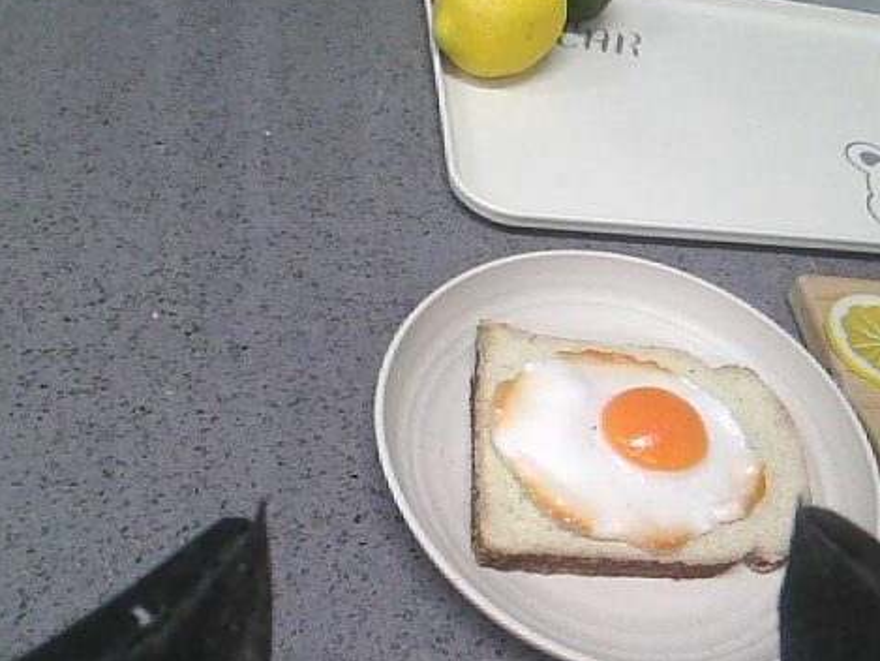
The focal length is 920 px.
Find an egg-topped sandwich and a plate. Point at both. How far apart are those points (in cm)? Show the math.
Egg-topped sandwich: at (627, 459), depth: about 34.2 cm
Plate: at (648, 631), depth: about 32.1 cm
Difference in the image plane: about 5.8 cm
Depth difference = 34.2 - 32.1 = 2.1 cm
Total distance = sqrt(difference in the image plane^2 + depth difference^2) = sqrt(5.8^2 + 2.1^2) = 6.2 cm
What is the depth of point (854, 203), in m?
0.536
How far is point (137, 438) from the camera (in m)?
0.331
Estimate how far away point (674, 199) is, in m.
0.498
